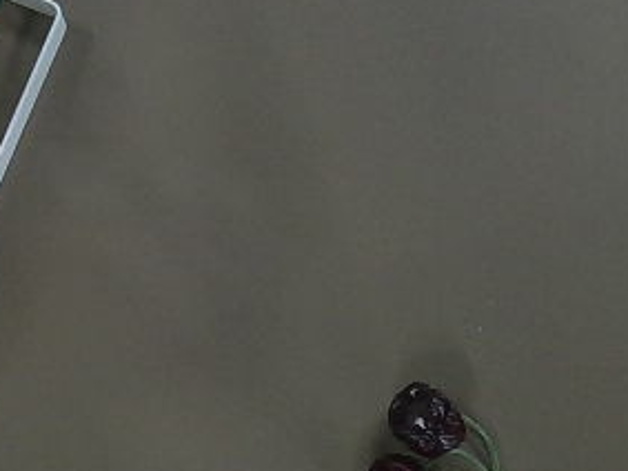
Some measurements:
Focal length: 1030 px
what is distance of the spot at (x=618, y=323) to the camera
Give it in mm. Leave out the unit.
406
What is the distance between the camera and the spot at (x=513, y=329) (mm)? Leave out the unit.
402
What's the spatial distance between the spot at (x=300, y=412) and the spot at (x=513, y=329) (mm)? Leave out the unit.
87
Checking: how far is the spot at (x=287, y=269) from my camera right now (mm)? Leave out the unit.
398
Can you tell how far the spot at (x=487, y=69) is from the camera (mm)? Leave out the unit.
423
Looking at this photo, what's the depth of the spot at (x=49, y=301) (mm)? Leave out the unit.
387
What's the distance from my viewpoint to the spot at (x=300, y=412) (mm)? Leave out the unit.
387
